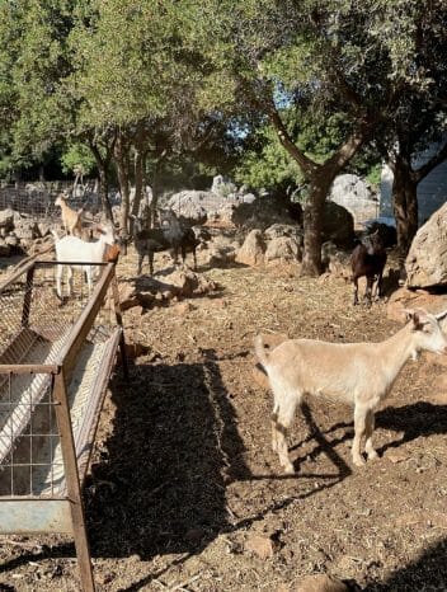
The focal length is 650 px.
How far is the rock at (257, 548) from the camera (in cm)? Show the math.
Edges: (244, 546), (275, 546)
Physical size ≈ 20.6 cm
Size in the image = 275 - 244 = 31 px
Distance from the camera = focal length * physical size / size in the image = 650 * 20.6 / 31 = 431.9 cm
